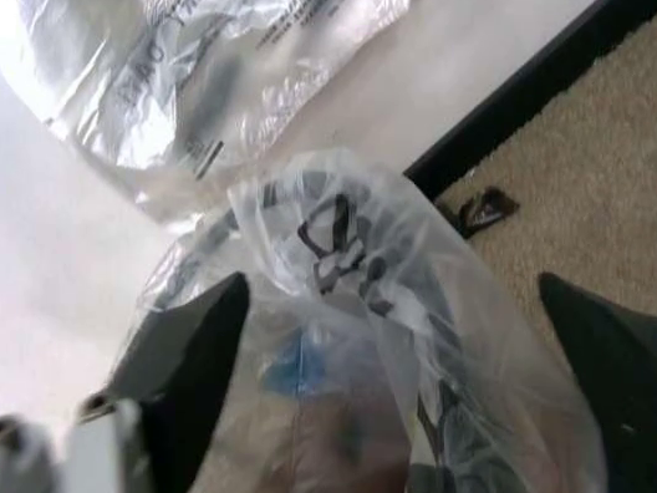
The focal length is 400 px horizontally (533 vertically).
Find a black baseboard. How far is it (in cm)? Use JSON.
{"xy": [438, 159], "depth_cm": 46.7}
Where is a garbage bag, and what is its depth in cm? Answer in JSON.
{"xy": [171, 84], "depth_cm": 33.2}
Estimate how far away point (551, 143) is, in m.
0.422
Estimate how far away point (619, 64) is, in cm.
40.3
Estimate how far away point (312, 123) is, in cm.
42.6
